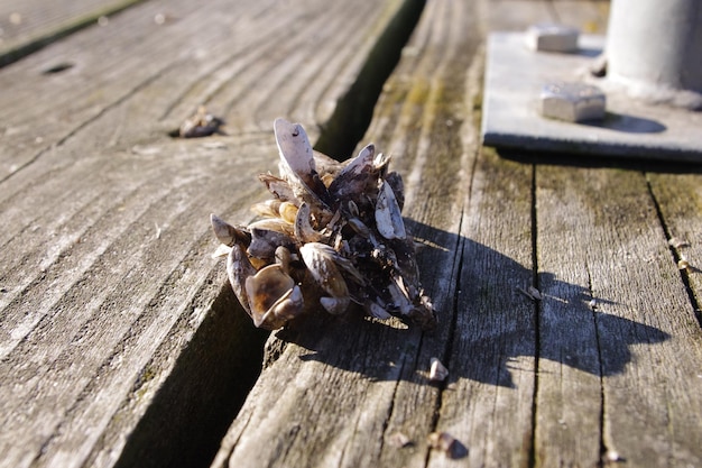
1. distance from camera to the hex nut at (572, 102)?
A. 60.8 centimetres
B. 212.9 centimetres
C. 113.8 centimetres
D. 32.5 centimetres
D
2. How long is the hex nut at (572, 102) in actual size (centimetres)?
2.0 centimetres.
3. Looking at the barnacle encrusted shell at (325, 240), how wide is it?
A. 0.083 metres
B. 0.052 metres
B
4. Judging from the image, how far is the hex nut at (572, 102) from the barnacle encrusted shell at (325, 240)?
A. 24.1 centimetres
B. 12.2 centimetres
B
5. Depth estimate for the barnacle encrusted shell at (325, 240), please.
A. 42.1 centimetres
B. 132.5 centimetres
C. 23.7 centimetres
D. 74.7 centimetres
C
